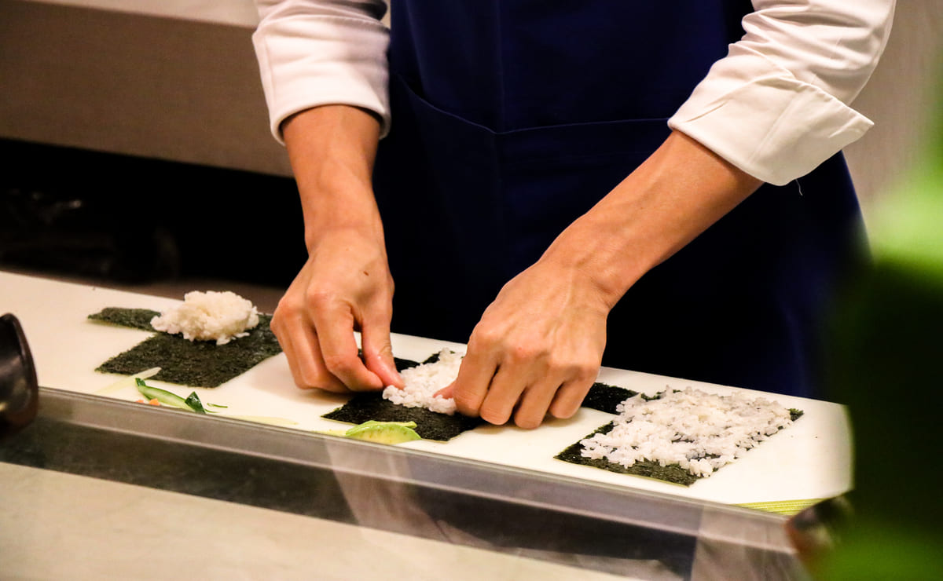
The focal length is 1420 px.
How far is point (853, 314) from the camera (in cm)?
58.3
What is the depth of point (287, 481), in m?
0.88
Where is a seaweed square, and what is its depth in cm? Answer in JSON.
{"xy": [187, 351], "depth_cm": 145.4}
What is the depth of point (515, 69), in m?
1.49
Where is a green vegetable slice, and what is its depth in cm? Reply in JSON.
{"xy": [381, 433], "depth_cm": 126.6}
